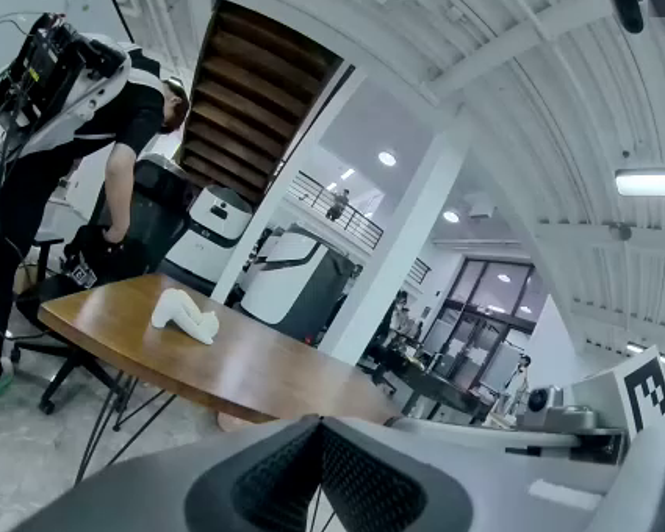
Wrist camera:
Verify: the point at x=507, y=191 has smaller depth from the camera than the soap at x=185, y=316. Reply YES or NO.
NO
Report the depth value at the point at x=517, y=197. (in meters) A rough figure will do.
around 2.08 m
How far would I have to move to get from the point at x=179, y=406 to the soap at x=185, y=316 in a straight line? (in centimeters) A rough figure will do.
around 106 cm
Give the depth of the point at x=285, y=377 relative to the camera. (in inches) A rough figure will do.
around 22 in
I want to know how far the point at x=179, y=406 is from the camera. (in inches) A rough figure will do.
around 41 in
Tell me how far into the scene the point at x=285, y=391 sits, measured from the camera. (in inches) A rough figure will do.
around 19 in
